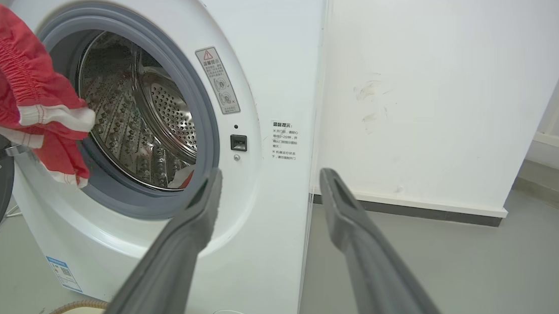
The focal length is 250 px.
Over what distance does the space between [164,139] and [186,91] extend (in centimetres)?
55.9

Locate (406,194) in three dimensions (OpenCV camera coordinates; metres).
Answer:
(0.478, 0.142, 0.947)

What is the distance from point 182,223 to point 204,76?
26.7 centimetres

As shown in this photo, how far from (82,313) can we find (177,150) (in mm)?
499

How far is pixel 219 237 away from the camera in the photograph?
0.410 metres

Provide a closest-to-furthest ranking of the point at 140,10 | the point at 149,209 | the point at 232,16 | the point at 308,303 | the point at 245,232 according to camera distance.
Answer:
the point at 232,16
the point at 140,10
the point at 245,232
the point at 149,209
the point at 308,303

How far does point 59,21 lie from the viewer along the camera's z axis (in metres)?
0.314

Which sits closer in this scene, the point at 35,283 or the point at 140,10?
the point at 140,10

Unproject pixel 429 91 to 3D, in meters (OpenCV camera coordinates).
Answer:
(0.481, -0.210, 0.813)

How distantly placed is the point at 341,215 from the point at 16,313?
91.6cm

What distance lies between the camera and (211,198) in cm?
9.2

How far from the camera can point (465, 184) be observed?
89.0 centimetres

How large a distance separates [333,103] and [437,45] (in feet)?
1.132

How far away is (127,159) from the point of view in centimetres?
67.5

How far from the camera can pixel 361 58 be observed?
81.8 centimetres

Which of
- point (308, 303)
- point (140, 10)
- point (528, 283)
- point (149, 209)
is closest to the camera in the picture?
point (140, 10)

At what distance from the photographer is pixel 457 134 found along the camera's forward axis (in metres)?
0.840

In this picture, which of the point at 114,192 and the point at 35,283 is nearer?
the point at 114,192

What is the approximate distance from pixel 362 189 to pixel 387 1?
63.3cm

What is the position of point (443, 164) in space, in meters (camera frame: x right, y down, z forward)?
(0.571, 0.025, 0.882)

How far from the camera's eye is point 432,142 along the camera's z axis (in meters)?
0.865

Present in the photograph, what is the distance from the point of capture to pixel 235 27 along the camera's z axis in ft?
0.852

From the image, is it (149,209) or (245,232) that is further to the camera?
(149,209)
